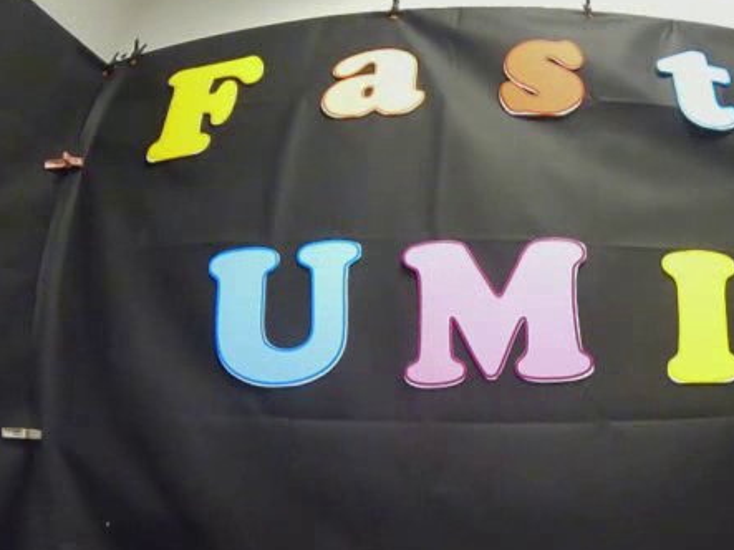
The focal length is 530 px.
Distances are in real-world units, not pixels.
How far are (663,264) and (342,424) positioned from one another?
2.372ft

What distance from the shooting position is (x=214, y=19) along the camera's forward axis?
149.3cm

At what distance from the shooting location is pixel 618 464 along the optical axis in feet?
2.740

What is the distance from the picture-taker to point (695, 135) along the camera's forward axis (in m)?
0.997

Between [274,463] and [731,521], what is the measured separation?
922 mm

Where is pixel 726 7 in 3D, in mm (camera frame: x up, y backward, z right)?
(964, -1109, 909)

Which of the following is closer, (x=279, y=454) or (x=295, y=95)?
(x=279, y=454)

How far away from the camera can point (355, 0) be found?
1.365 m

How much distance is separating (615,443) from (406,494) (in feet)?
1.345

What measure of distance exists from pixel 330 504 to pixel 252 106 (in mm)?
1044

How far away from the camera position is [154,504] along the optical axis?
1.035 m

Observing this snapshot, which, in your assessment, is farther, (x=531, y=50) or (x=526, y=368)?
(x=531, y=50)

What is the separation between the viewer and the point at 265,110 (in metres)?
1.255

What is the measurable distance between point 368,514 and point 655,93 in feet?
3.996

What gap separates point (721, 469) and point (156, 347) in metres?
1.216

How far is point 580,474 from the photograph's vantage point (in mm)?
849

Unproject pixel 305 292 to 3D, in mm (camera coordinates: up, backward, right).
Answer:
(-37, -1078, -126)

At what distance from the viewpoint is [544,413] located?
2.950 feet

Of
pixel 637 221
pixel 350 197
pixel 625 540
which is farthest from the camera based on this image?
pixel 350 197

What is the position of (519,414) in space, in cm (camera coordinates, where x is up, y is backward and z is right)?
(-29.2, -91.0, 27.0)

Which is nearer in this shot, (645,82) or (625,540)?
(625,540)

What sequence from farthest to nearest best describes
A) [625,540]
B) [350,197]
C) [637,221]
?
[350,197], [637,221], [625,540]

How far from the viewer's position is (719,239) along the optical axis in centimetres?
90.9
